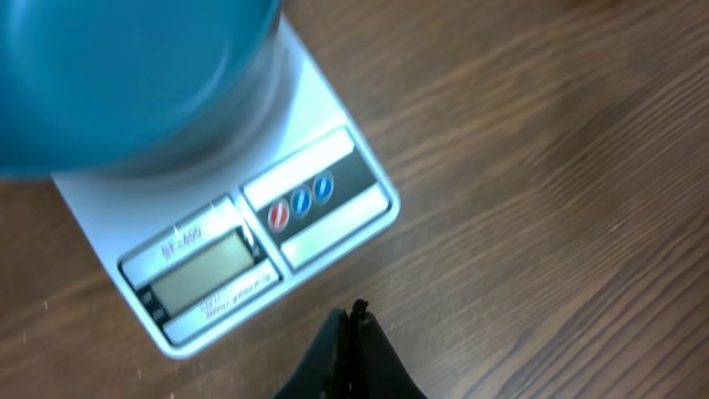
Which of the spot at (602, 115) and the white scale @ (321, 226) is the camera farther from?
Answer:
the spot at (602, 115)
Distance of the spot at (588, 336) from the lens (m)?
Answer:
around 0.220 m
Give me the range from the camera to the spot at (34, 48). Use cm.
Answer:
around 17.4 cm
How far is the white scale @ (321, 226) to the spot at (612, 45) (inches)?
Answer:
around 9.3 in
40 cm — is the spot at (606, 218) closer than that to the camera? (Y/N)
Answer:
Y
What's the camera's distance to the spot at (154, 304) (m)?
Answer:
around 0.186 m
